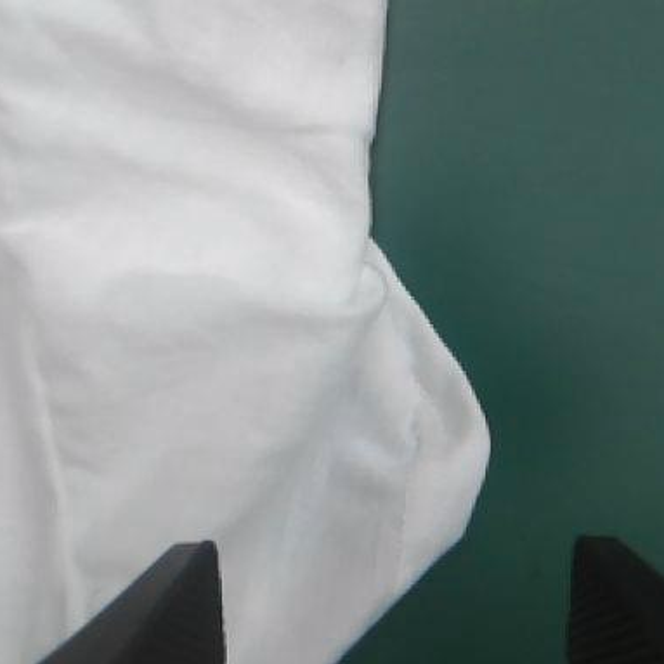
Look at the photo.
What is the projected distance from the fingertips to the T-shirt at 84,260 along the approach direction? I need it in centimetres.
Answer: Approximately 8 cm.
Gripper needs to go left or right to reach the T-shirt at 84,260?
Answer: Left.
